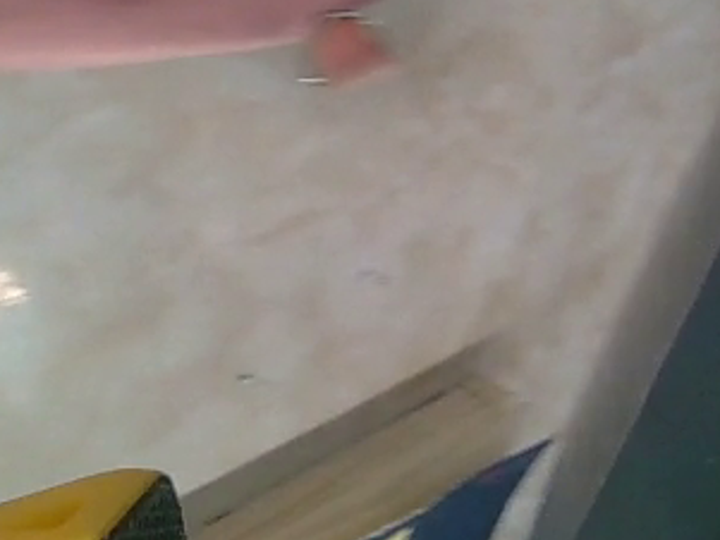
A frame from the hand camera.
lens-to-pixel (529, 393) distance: 43.3 cm
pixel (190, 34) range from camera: 21.3 cm
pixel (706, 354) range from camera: 8.7 cm
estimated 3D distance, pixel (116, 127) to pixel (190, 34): 2.7 cm
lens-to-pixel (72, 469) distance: 24.1 cm
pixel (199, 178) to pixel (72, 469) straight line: 7.7 cm
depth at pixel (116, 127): 21.0 cm
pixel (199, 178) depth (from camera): 23.3 cm
